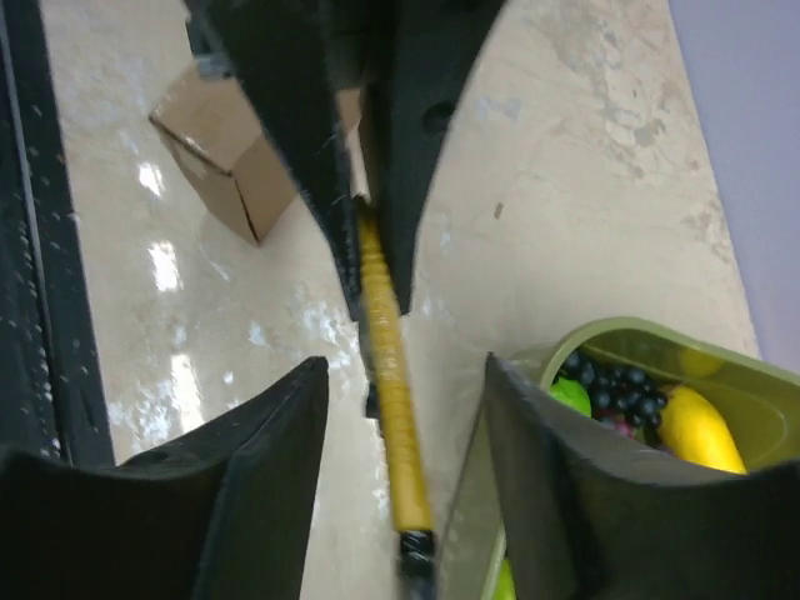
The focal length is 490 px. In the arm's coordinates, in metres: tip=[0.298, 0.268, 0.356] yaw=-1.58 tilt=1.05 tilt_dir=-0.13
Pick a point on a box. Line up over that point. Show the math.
Box: at (206, 124)
Where the gripper would land: (405, 366)
Gap right in the image ~ -0.095 m
Gap up in the image ~ 0.153 m
Image right, in the arm's axes = (cos(yaw), sin(yaw)) = (cos(-1.58), sin(-1.58)) = (-0.009, -1.000)
Image up, in the arm's axes = (-sin(yaw), cos(yaw)) = (1.000, -0.009)
Move = gap right * image right + gap up * image up = -0.095 * (-0.009, -1.000) + 0.153 * (1.000, -0.009) = (0.154, 0.094) m
New position = tip + move = (0.298, 0.268) + (0.154, 0.094) = (0.452, 0.362) m
Length of the move = sqrt(0.154**2 + 0.094**2) = 0.180 m
Lined up to begin with (within 0.02 m)? 0.180 >= 0.02, so no
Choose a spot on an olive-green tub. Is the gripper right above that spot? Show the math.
Olive-green tub: at (756, 394)
Where the gripper would land: (405, 366)
Gap right in the image ~ 0.359 m
Gap up in the image ~ -0.014 m
Image right, in the arm's axes = (cos(yaw), sin(yaw)) = (cos(-1.58), sin(-1.58)) = (-0.009, -1.000)
Image up, in the arm's axes = (-sin(yaw), cos(yaw)) = (1.000, -0.009)
Move = gap right * image right + gap up * image up = 0.359 * (-0.009, -1.000) + (-0.014) * (1.000, -0.009) = (-0.017, -0.359) m
New position = tip + move = (0.298, 0.268) + (-0.017, -0.359) = (0.281, -0.091) m
Length of the move = sqrt((-0.017)**2 + (-0.359)**2) = 0.359 m
Lined up (within 0.02 m)? 0.359 >= 0.02, so no
